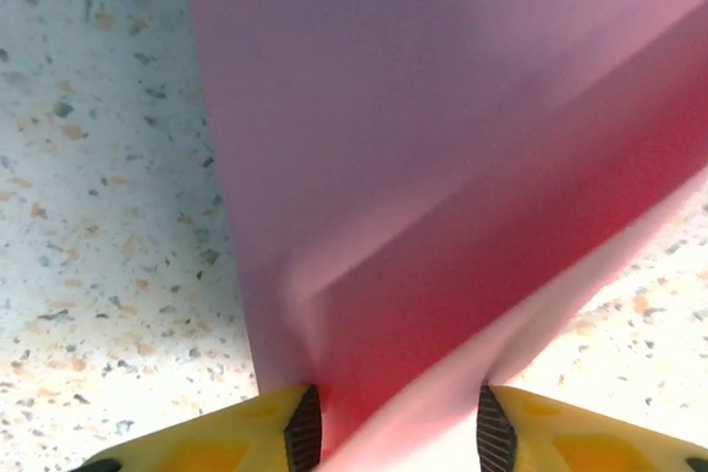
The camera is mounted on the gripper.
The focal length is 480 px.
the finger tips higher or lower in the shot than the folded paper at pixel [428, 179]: Lower.
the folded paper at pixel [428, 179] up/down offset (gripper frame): Up: 5 centimetres.
